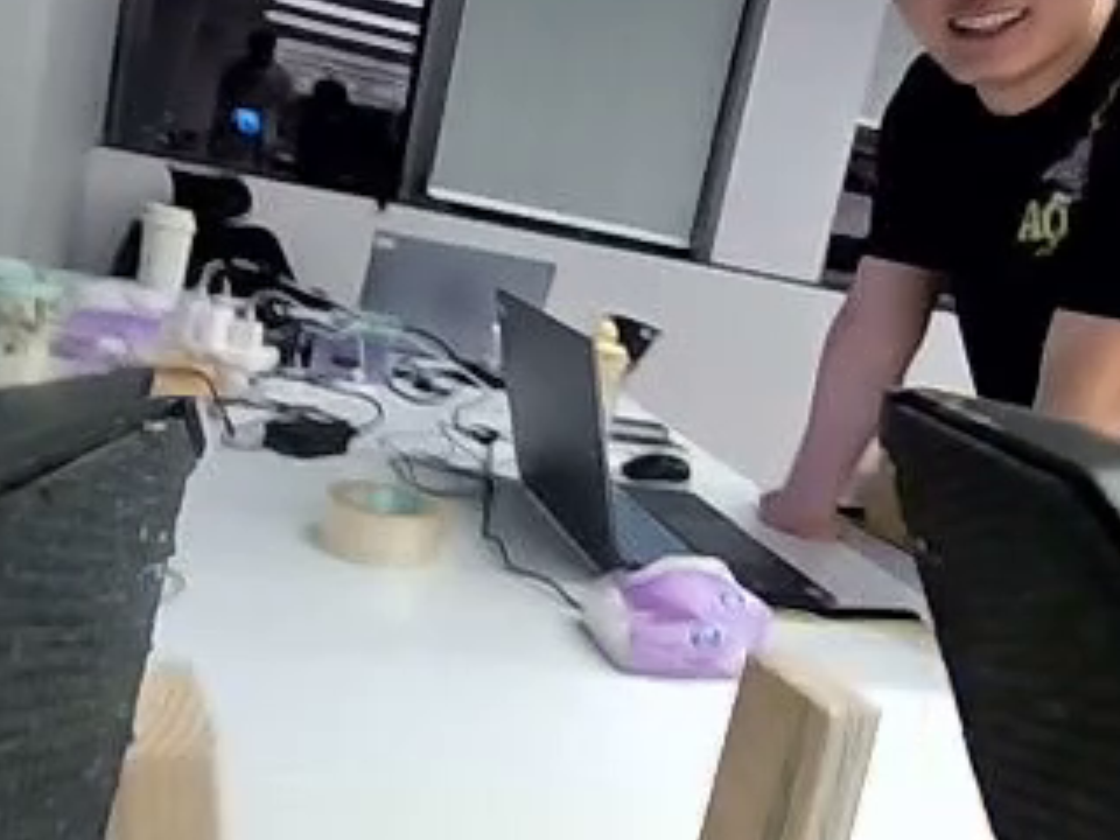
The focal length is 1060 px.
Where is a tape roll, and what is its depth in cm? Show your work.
Location: (383, 526)
Opposite edges: (320, 523), (442, 523)
Size in pixels = 442 − 320 = 122 px
Real size ≈ 10.4 cm
Distance = focal length × real size ÷ size in pixels = 1060 × 10.4 ÷ 122 = 90.4 cm
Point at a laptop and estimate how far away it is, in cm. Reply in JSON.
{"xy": [670, 512], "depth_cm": 119.1}
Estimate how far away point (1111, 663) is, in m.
0.06
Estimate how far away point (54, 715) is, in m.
0.07
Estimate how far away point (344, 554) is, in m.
0.89
